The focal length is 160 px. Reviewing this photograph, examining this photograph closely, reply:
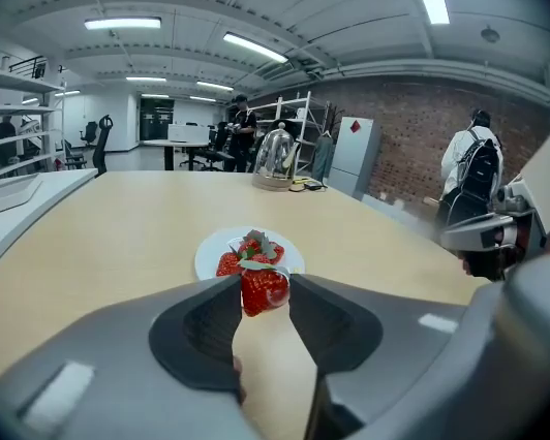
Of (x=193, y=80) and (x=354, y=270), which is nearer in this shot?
(x=354, y=270)

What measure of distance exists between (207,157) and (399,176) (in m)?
3.590

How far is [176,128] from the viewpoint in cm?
170.0

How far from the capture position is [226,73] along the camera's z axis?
3.176 meters

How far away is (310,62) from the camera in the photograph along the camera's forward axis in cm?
229.5

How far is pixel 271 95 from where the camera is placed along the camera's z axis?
392.9cm

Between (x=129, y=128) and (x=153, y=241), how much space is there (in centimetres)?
679.1

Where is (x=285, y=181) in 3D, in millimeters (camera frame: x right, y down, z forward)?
(39, -134, 530)

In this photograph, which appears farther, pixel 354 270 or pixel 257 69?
pixel 257 69

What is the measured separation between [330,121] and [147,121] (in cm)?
595.1

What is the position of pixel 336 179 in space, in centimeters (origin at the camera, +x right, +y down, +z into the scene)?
(100.6, -64.5, 240.4)

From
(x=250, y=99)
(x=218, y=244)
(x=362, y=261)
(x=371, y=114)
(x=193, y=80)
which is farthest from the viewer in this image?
(x=250, y=99)

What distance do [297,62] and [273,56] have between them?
863 millimetres

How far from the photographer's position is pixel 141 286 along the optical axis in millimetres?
140

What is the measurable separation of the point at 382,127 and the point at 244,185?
2869 millimetres

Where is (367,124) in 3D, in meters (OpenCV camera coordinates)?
(1.339, -1.305, 1.802)

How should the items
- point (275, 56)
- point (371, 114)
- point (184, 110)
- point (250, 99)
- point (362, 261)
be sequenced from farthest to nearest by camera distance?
point (250, 99)
point (184, 110)
point (371, 114)
point (275, 56)
point (362, 261)

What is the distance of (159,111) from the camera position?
12.612 feet

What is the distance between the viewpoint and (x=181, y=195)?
0.365 m

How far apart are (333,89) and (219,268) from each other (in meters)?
3.863

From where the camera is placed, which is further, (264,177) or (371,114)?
(371,114)

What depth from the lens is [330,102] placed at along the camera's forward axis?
8.794ft

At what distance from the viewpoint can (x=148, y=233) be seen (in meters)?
0.216
